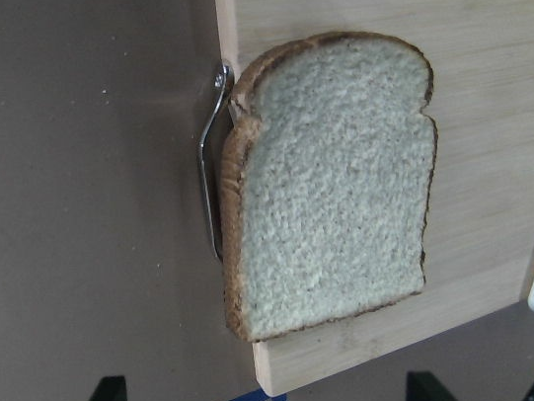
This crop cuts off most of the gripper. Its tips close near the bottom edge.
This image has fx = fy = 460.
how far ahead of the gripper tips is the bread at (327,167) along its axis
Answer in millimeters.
47 mm ahead.
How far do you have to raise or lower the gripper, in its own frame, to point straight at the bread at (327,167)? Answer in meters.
Move the gripper 0.077 m up.
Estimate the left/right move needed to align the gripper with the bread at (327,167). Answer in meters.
My estimate is 0.031 m to the right.
